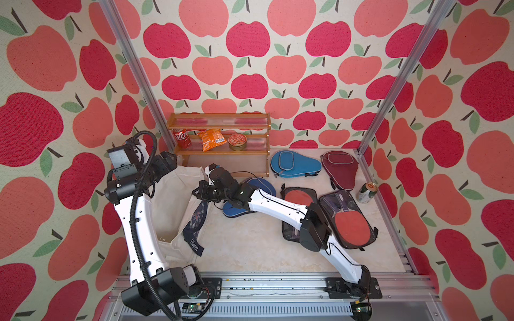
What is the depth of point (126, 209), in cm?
42.3
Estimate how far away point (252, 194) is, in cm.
63.1
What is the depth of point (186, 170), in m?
0.83
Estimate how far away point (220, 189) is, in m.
0.66
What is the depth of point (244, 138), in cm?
102.0
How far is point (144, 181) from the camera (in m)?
0.48
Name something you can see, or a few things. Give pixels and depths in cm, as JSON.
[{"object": "orange snack bag", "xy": [211, 138], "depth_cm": 100.6}, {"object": "wooden two-tier shelf", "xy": [247, 134], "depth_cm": 119.6}, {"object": "red soda can", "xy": [181, 136], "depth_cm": 95.7}, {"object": "round gold red tin", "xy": [237, 142], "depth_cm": 100.3}]
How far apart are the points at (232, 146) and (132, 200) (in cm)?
61.2
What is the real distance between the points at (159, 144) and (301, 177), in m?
0.81
